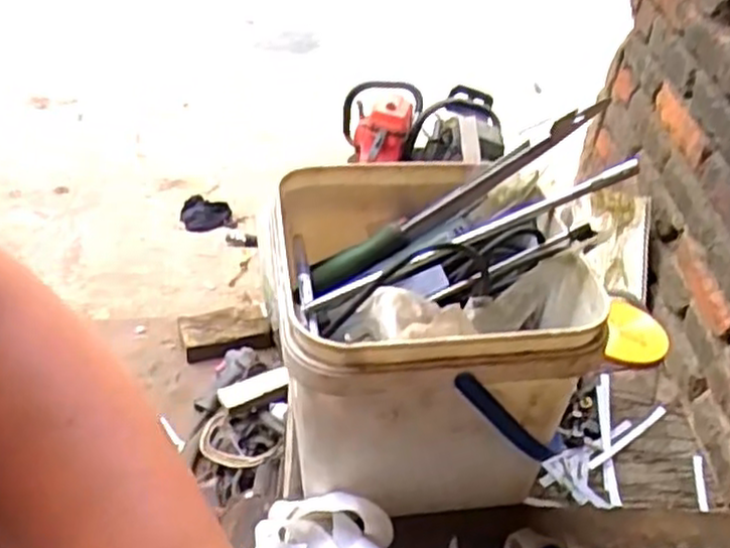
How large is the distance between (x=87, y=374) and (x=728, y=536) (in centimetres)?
50.8

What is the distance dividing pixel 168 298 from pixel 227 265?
260 mm

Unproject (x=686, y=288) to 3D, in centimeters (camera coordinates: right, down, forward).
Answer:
(44.2, 2.0, 104.0)

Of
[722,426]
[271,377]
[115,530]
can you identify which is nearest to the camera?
[115,530]

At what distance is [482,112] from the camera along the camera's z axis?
186.2 centimetres

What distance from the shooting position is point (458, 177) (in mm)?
579

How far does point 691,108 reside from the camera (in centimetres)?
99.8

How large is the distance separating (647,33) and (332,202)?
755 mm

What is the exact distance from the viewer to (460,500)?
1.857 feet

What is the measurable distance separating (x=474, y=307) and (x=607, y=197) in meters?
0.76

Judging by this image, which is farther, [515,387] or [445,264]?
[445,264]

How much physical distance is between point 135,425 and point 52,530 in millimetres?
40

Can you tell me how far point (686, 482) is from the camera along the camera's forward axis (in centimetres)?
61.6

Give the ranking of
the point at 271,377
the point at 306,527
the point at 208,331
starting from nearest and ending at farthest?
the point at 306,527, the point at 271,377, the point at 208,331

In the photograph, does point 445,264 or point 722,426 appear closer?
point 445,264

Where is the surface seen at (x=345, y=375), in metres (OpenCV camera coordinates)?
(-0.011, 0.058, 0.437)

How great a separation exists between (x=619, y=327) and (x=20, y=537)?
61.0 centimetres

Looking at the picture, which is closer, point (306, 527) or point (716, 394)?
point (306, 527)

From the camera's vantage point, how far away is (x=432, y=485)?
0.55 meters

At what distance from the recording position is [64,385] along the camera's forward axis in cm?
25.0

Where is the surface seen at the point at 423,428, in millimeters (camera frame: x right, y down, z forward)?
(38, 101, 494)

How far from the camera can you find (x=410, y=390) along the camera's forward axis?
0.46m

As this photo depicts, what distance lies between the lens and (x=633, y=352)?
0.72m
